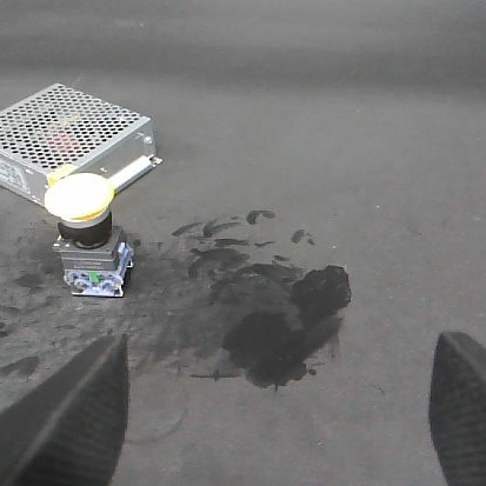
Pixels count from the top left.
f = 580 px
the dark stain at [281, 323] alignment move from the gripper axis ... 0.1 in to the right, 4.5 in down
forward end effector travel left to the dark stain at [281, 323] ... 8.6 in
